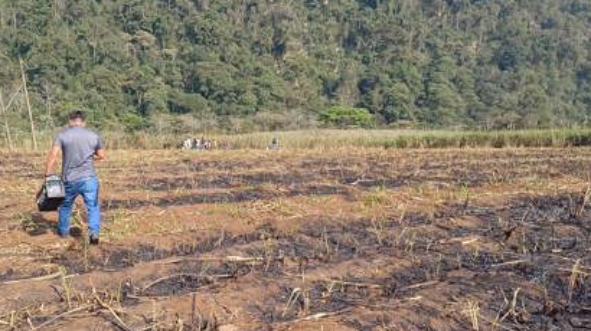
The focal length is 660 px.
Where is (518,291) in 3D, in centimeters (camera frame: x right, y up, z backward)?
(172, -98, -521)

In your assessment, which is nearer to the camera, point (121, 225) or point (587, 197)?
point (121, 225)

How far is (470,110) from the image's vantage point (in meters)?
59.8

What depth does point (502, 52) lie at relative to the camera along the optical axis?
7254 centimetres

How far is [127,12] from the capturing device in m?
62.3

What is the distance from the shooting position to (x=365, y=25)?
70.6m

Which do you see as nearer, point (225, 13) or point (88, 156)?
point (88, 156)

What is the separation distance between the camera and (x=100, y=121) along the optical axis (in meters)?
41.4

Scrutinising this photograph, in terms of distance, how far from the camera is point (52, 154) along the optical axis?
6864mm

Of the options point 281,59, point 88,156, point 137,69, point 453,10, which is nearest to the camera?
point 88,156

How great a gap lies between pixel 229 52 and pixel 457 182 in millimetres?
49107

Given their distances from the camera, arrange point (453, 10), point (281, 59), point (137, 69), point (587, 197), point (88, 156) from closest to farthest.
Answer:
point (88, 156), point (587, 197), point (137, 69), point (281, 59), point (453, 10)

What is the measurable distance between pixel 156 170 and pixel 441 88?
48.2 meters

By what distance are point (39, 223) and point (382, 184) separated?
6.42 meters

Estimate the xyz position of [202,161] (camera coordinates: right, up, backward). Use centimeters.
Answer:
(-257, 10, -1802)

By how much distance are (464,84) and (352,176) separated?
5333 cm

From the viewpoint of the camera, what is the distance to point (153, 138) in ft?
91.4

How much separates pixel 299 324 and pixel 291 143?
80.0ft

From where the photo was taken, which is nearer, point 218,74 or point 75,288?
point 75,288

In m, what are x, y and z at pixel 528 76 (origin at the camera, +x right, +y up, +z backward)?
(22.57, 8.59, -66.44)

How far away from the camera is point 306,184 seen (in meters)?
12.0

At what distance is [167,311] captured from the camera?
473 centimetres

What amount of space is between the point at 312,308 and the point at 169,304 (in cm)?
108
